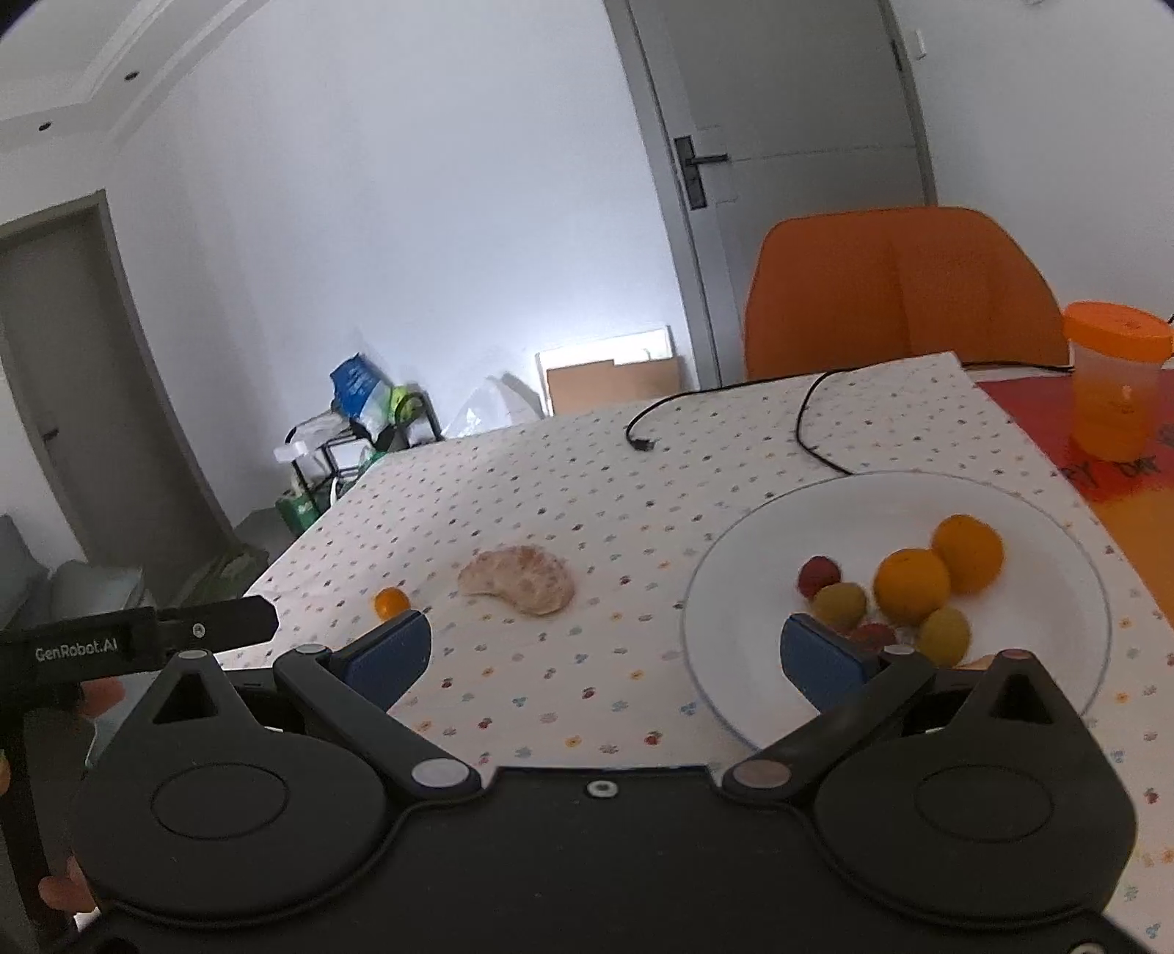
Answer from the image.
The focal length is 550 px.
Prompt: would the pomelo be more than 10 cm across
A: No B: Yes
Response: A

Prompt: Between the plate and the pomelo, which is nearer the lens?
A: the pomelo B: the plate
Response: B

